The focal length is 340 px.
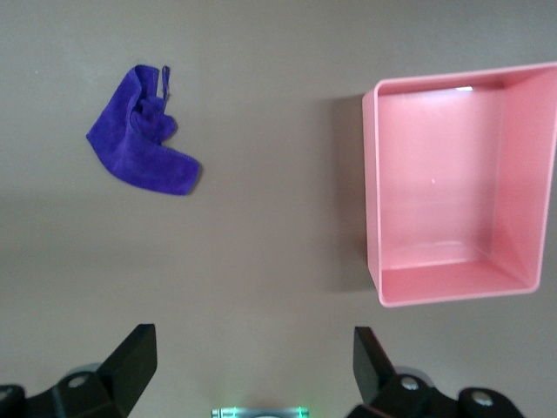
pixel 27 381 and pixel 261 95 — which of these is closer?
pixel 261 95

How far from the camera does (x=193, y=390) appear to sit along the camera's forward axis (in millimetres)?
657

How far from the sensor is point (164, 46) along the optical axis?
495 millimetres

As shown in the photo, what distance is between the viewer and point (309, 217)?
0.567m

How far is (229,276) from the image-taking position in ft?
1.947

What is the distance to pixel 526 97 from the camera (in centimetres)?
48.3

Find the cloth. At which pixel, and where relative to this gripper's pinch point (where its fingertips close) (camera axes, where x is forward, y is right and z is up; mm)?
(144,148), offset (342, -195, 153)

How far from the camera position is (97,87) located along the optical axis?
1.669 feet

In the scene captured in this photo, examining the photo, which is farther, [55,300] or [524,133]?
[55,300]

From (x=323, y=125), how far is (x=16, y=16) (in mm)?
472

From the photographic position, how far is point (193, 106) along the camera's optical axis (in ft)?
1.701

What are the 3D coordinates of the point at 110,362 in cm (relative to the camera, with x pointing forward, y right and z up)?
(11.6, -5.9, -5.3)

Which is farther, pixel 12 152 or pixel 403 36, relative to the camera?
pixel 12 152

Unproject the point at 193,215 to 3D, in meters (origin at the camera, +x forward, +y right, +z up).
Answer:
(0.564, -0.146, -0.009)

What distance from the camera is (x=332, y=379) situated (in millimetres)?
654

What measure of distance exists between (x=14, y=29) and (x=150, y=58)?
195mm

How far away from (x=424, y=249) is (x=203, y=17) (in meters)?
0.511

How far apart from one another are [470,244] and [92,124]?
65.6 centimetres
